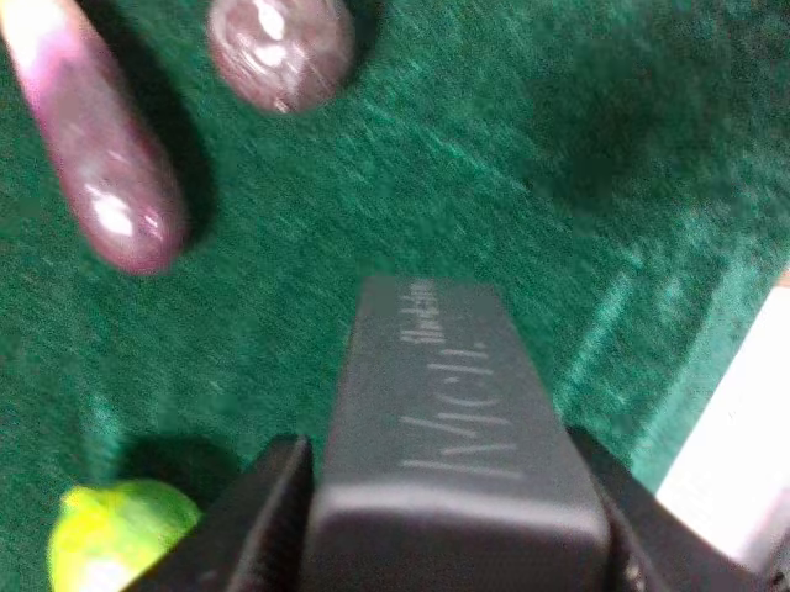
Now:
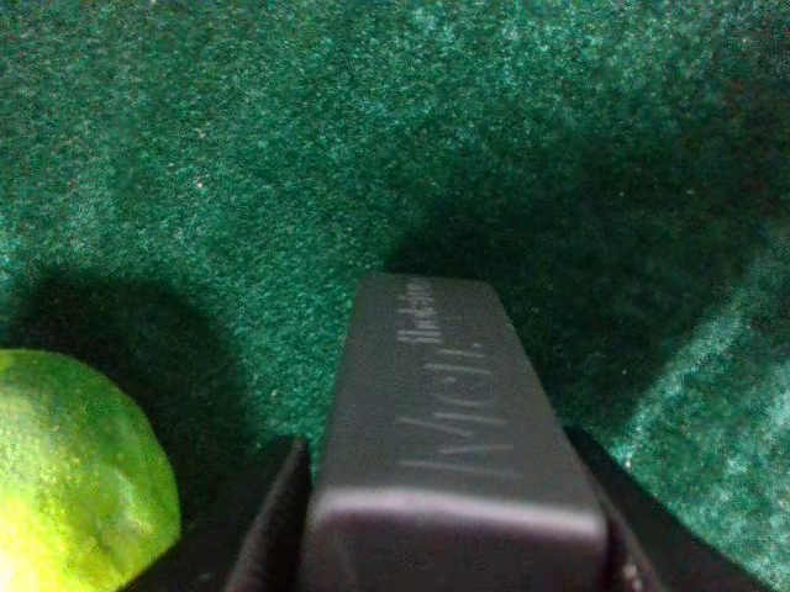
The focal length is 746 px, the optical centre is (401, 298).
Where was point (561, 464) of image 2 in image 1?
on the gripper
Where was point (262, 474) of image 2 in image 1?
on the gripper
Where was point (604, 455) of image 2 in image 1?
on the gripper
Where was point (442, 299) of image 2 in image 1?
moved
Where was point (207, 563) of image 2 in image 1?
on the gripper
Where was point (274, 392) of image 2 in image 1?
hidden
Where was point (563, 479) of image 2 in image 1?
on the gripper
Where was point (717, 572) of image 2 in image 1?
on the gripper
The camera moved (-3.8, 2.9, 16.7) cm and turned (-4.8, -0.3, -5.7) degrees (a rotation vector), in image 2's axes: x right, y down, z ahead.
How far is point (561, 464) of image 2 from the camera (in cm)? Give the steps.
Same point in image 1: it moves with the camera, so can't triangulate
Estimated depth ~ 8.7 cm
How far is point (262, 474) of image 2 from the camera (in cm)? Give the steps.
Same point in image 1: it moves with the camera, so can't triangulate
Estimated depth ~ 10.3 cm
